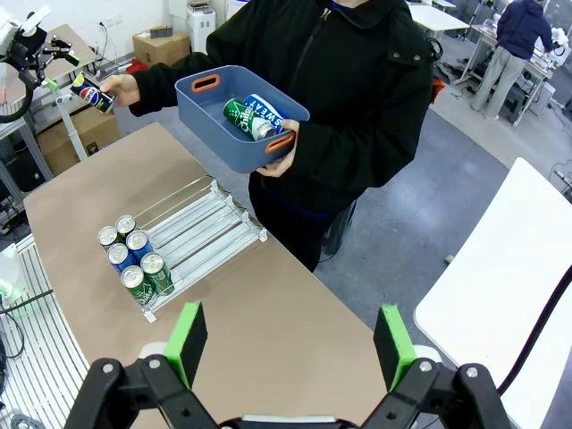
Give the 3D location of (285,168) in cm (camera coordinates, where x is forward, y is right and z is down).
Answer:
(64.1, 0.0, -10.9)

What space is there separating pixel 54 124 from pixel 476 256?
254.8 centimetres

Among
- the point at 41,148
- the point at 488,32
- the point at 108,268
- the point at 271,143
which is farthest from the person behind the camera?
the point at 488,32

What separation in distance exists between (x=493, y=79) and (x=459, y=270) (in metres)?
3.07

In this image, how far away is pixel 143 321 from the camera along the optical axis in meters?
0.70

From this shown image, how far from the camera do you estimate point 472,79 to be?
3616mm

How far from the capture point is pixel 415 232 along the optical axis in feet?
6.69

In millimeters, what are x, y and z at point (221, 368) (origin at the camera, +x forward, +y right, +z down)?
(666, -144, 328)

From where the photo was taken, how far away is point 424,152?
2537 mm

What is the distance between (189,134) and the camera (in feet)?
7.66

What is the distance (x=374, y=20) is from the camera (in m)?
0.55

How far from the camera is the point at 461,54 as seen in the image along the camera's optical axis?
13.428 feet

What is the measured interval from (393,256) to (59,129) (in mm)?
2394

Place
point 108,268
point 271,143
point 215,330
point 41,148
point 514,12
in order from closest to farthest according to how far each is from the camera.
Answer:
point 271,143 → point 215,330 → point 108,268 → point 41,148 → point 514,12

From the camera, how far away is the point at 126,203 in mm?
896

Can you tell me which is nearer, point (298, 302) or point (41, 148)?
point (298, 302)

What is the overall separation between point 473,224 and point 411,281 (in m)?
0.79

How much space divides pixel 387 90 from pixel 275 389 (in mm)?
691

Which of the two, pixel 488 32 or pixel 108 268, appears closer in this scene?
pixel 108 268

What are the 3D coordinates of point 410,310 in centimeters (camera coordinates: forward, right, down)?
(172.2, 72.3, 50.7)

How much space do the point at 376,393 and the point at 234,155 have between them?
613 millimetres

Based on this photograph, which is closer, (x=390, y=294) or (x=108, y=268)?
(x=108, y=268)

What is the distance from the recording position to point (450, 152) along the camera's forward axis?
259.8 cm
